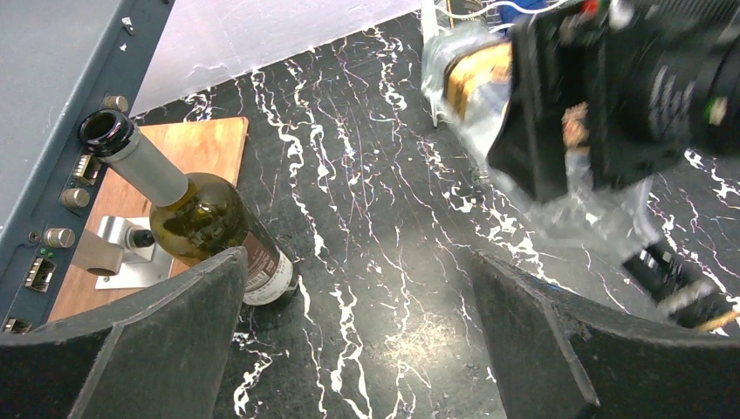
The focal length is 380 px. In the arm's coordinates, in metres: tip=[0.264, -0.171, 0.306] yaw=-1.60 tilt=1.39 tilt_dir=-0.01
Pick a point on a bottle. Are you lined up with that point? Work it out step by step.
Bottle: pixel (204, 222)
Going straight down, the gripper lands at: (394, 362)
Error right in the picture ≈ -0.129 m
Error up in the picture ≈ 0.074 m
Picture right, in the arm's axes = (cos(yaw), sin(yaw)) = (cos(-1.60), sin(-1.60)) = (-0.029, -1.000)
Picture up, in the arm's axes = (-sin(yaw), cos(yaw)) = (1.000, -0.029)
Move = error right * picture right + error up * picture up = -0.129 * (-0.029, -1.000) + 0.074 * (1.000, -0.029) = (0.078, 0.127) m
Target = tip + move = (0.264, -0.171) + (0.078, 0.127) = (0.342, -0.044) m
Distance to move = sqrt(0.078^2 + 0.127^2) = 0.149 m
Lined up (within 0.02 m)? 0.149 >= 0.02, so no
